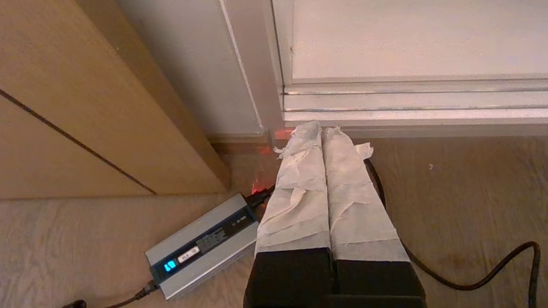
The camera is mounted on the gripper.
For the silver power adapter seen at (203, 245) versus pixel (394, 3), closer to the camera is the silver power adapter seen at (203, 245).
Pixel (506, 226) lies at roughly 65.4 cm from the camera.
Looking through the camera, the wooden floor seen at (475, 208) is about 67.2 cm away.
